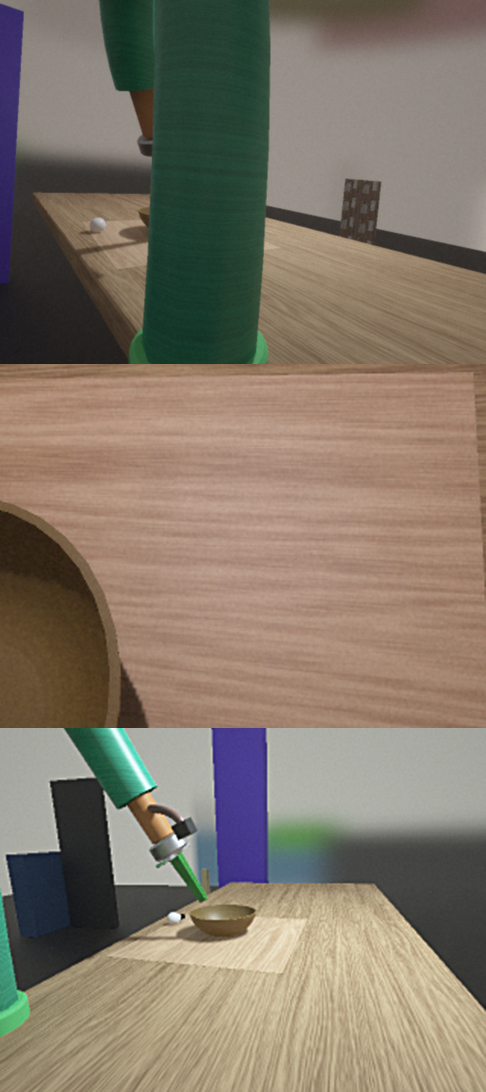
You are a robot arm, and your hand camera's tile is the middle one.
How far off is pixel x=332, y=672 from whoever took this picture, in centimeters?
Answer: 17.8 cm
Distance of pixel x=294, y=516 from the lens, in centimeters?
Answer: 20.1 cm
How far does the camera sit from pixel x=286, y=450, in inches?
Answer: 8.4 in
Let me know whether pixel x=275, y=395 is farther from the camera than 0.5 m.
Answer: No
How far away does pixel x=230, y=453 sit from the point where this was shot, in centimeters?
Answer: 21.5 cm
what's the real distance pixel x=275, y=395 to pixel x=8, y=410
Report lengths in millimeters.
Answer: 117 mm
